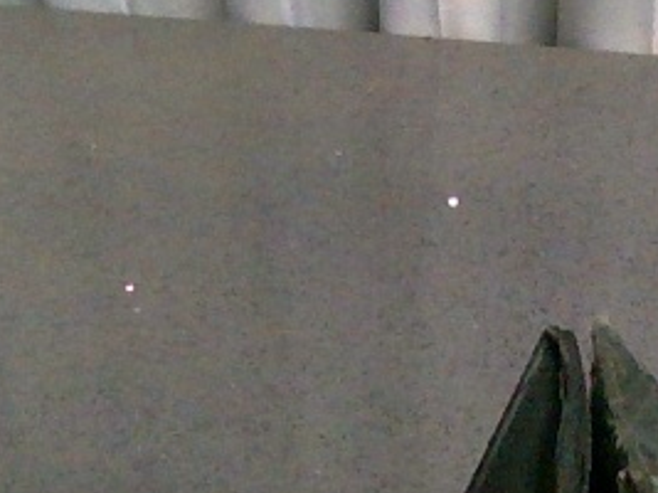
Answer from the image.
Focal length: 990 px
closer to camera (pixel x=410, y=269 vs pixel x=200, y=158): Pixel x=410, y=269
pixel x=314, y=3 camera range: 27.0 in
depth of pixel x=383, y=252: 19.9 in
